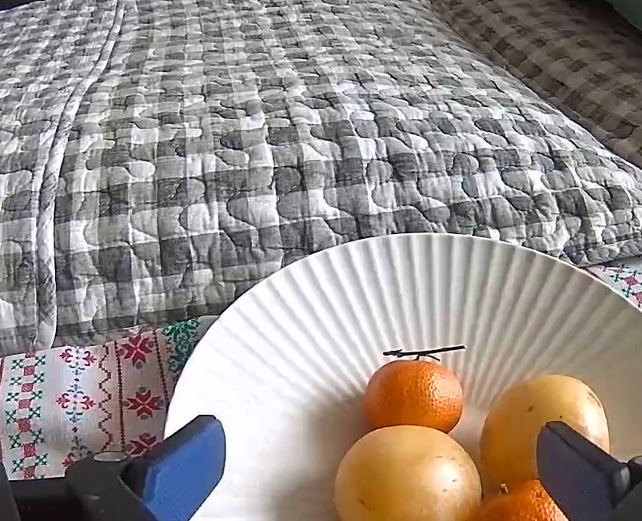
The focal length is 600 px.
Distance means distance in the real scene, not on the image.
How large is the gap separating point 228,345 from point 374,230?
10.3 cm

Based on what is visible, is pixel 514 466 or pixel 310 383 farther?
pixel 310 383

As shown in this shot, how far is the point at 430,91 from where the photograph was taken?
379 millimetres

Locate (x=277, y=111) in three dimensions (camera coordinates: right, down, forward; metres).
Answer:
(-0.026, -0.088, 0.345)

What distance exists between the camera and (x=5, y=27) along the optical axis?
0.55 metres

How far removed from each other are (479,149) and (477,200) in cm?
3.5

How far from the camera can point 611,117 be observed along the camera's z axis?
0.42 metres

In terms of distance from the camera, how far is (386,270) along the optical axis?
27.5 centimetres

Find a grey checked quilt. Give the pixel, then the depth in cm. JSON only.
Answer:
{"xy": [160, 128], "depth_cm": 33.2}

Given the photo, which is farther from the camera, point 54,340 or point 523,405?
point 54,340

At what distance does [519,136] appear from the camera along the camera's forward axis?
340mm

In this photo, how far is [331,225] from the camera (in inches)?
11.86

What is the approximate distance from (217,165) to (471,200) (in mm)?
135

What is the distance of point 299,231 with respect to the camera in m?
0.30

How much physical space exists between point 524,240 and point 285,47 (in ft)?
0.86

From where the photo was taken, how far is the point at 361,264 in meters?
0.28

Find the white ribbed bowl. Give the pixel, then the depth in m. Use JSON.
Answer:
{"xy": [320, 304], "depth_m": 0.264}

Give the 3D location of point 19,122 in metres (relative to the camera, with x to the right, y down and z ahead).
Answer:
(-0.188, -0.086, 0.329)

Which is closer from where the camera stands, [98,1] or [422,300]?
[422,300]
